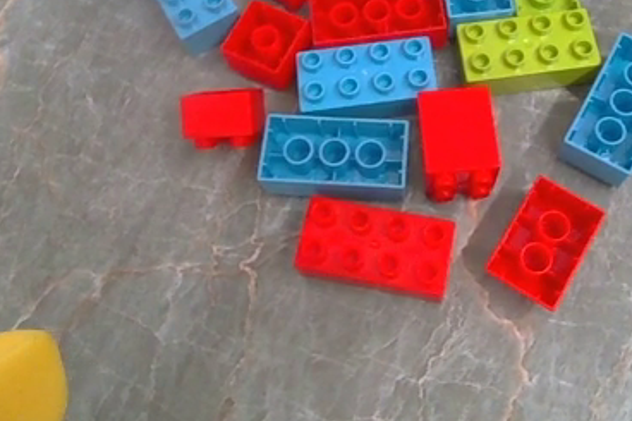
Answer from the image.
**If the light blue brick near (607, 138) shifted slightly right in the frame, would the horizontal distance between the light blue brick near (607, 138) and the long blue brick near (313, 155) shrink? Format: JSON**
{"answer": "no"}

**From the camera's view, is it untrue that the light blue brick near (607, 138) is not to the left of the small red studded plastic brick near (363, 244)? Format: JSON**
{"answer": "no"}

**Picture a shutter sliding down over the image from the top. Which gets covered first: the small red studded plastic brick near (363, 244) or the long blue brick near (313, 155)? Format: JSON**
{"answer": "the long blue brick"}

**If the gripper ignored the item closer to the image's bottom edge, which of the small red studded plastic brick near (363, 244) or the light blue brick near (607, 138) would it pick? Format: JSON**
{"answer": "the light blue brick"}

